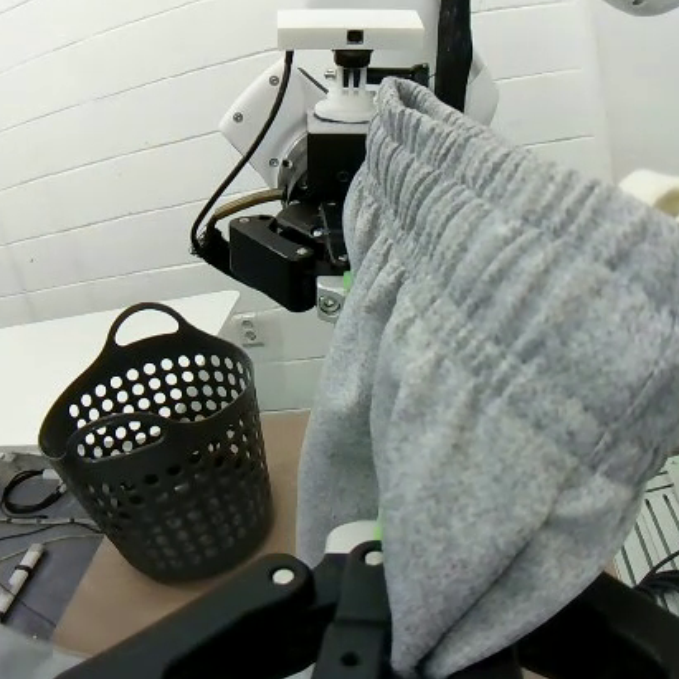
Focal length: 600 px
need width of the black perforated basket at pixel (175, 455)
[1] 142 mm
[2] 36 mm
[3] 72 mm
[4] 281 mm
4
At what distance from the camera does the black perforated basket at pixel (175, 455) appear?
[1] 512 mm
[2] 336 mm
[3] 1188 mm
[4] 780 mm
1
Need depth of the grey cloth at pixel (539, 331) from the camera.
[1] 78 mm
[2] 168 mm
1
